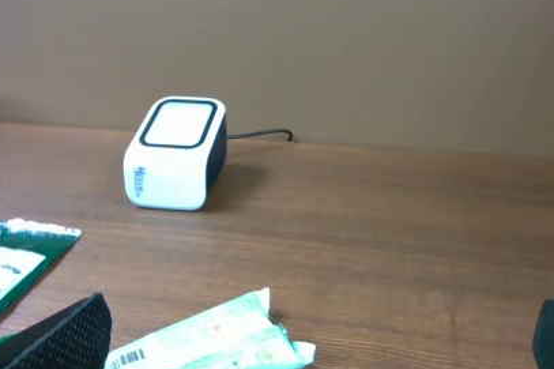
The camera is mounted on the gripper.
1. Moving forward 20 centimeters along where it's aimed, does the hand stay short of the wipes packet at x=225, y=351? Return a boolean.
false
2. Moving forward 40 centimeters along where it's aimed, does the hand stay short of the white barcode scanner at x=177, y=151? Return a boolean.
false
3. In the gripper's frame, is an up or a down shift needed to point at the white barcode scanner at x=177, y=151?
down
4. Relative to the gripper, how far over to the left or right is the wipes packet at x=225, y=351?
left 2.3 inches
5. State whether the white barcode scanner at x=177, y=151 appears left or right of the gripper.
left
